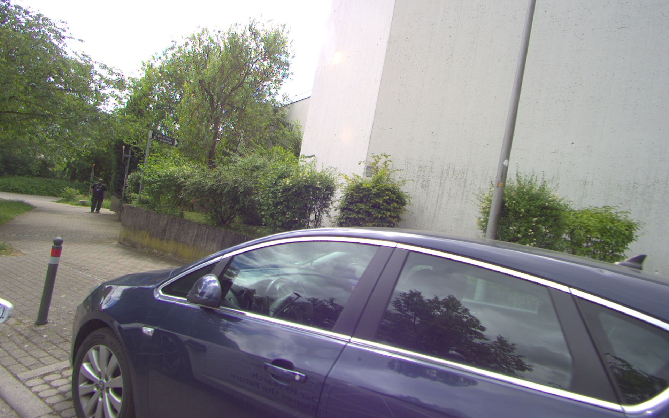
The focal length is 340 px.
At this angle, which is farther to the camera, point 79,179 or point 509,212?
point 79,179

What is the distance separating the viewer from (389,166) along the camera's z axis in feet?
20.3

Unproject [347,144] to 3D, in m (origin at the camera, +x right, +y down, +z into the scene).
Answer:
(0.25, -1.61, 7.76)

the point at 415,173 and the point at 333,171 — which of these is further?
the point at 333,171

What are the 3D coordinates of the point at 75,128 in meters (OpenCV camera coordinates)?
(-7.55, -2.50, 9.95)

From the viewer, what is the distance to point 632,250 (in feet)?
15.9

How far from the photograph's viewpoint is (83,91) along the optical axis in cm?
1059

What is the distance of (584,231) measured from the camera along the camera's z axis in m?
4.96

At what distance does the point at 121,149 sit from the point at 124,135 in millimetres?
10089

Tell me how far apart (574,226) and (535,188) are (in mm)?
755

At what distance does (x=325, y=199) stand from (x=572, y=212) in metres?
3.96

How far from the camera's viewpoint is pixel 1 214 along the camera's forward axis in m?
11.6

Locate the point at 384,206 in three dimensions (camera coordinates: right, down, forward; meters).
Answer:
(0.82, -0.20, 5.78)

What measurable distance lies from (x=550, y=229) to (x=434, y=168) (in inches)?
94.7

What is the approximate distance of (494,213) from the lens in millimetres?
4612

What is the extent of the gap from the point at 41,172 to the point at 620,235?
37.7 m

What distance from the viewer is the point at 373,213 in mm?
5812

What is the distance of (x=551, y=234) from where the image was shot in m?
4.46

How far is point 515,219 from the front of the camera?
4624 millimetres

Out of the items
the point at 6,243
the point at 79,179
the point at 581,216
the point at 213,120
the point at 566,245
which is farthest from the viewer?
the point at 79,179

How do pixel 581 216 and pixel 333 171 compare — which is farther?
pixel 333 171

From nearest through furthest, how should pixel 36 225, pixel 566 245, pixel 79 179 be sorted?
1. pixel 566 245
2. pixel 36 225
3. pixel 79 179

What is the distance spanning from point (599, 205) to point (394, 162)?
341 cm
